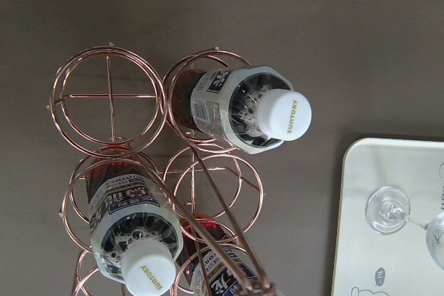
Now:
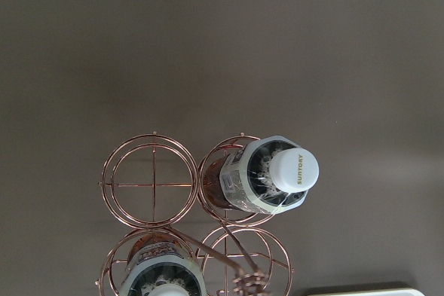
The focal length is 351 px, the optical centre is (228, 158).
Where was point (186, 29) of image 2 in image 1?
out of view
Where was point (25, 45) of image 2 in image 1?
out of view
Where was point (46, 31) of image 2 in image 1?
out of view
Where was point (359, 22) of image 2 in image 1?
out of view
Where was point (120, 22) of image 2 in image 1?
out of view
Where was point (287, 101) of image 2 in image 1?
out of view
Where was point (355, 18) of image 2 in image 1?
out of view
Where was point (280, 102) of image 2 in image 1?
out of view
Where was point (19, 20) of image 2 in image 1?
out of view
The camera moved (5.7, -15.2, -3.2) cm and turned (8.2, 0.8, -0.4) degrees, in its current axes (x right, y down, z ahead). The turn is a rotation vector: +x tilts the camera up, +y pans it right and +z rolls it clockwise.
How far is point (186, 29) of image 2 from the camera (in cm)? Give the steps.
In image 1: out of view, so can't triangulate
Depth ~ 48.9 cm
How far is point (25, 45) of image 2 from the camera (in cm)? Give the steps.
In image 1: out of view, so can't triangulate
Depth ~ 45.0 cm
